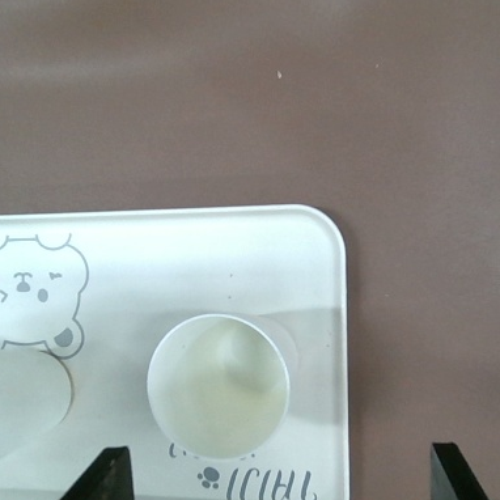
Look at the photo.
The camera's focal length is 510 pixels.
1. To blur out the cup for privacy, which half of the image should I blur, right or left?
Left
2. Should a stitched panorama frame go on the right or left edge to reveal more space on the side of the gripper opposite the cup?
Right
